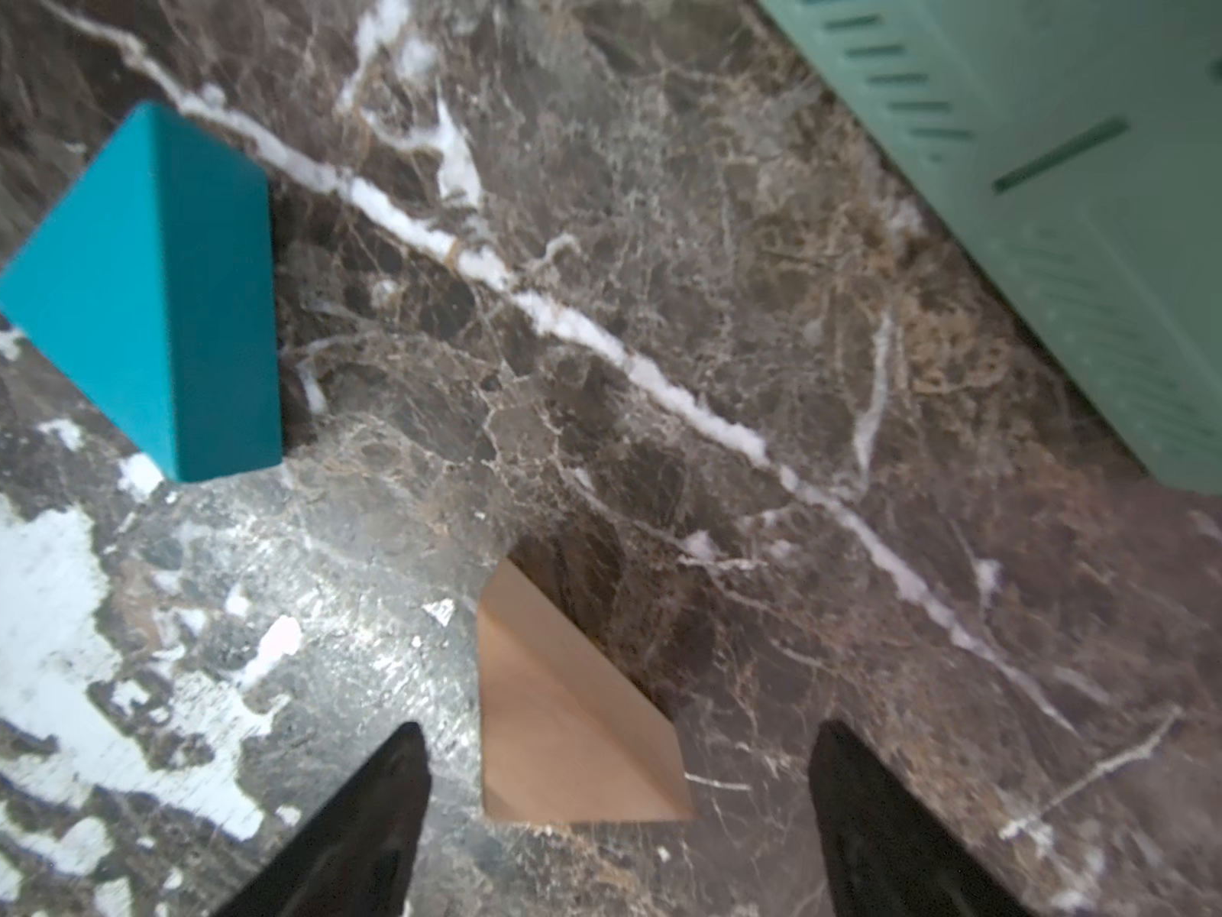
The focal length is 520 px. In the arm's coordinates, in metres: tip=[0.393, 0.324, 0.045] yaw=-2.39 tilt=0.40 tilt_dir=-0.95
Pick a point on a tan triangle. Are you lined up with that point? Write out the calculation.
Tan triangle: pixel (565, 714)
Going straight down, the gripper lands at: (620, 739)
Offset right in the picture ≈ -0.011 m
Offset up in the picture ≈ 0.006 m
Picture right, in the arm's axes = (cos(yaw), sin(yaw)) = (cos(-2.39), sin(-2.39)) = (-0.731, -0.683)
Picture up, in the arm's axes = (-sin(yaw), cos(yaw)) = (0.683, -0.731)
Move = offset right × picture right + offset up × picture up = -0.011 × (-0.731, -0.683) + 0.006 × (0.683, -0.731) = (0.012, 0.003) m
Goal = tip + move = (0.393, 0.324) + (0.012, 0.003) = (0.405, 0.327) m
Length of the move = √(0.012² + 0.003²) = 0.012 m
Lined up (within 0.02 m)? 0.012 < 0.02, so yes
